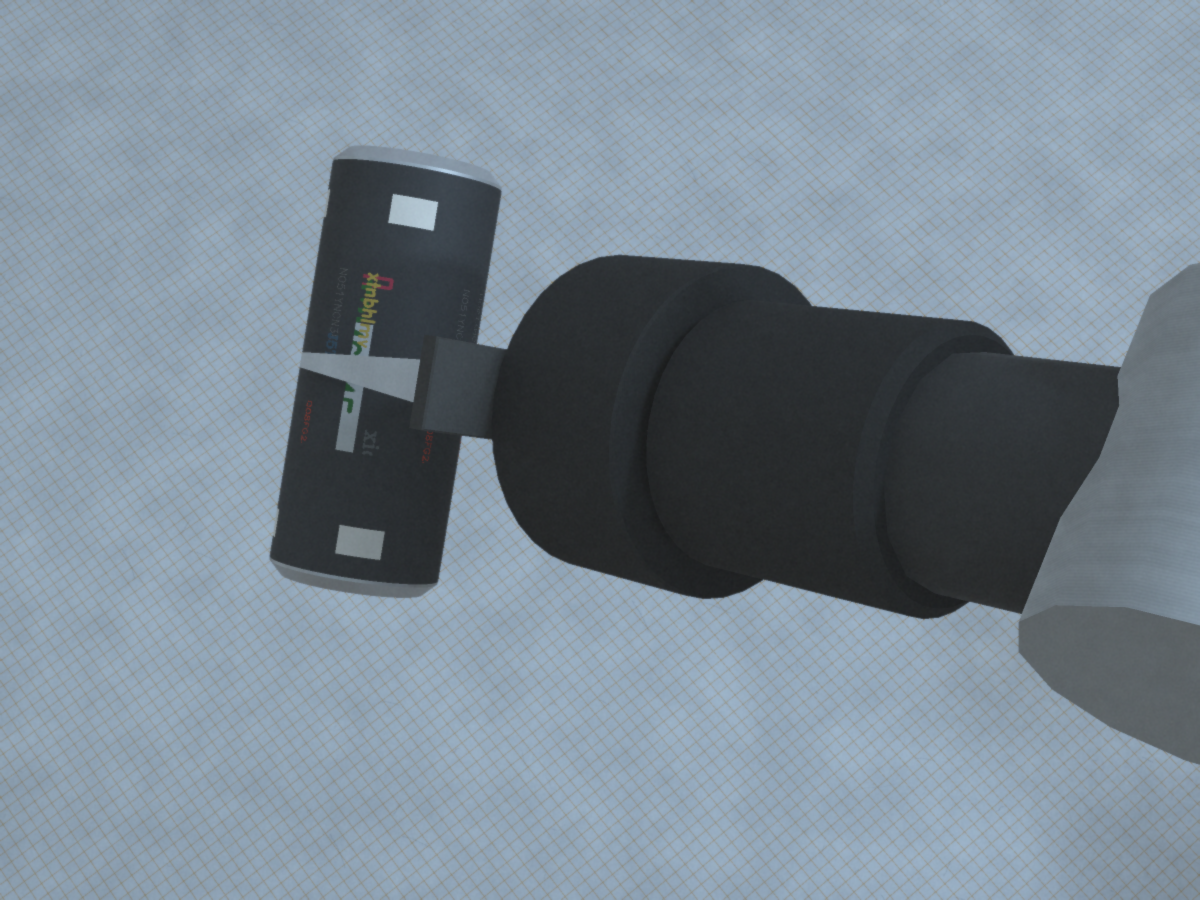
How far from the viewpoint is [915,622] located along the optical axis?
1.46 meters

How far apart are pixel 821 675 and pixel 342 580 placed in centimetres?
98.6

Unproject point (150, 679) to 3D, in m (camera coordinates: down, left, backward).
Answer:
(0.197, 0.385, -1.458)

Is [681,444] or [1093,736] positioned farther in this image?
[1093,736]

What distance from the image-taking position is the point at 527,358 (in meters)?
0.42

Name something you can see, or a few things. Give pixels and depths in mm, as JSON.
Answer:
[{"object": "can", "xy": [381, 304], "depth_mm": 507}]

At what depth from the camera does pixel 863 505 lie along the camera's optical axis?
35.8 cm

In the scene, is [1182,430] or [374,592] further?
[374,592]

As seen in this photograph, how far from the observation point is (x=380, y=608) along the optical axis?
4.850 feet

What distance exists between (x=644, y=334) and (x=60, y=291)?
131.9 cm

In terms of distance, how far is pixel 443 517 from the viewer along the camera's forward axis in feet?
1.73

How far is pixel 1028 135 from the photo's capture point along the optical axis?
64.94 inches

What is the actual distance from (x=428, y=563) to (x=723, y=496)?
16.1cm

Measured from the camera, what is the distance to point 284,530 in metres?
0.52

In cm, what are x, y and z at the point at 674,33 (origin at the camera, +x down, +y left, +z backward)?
(-41.7, -7.5, -170.5)

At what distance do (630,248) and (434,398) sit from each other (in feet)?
3.97

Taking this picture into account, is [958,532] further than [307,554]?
No

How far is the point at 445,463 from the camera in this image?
523mm
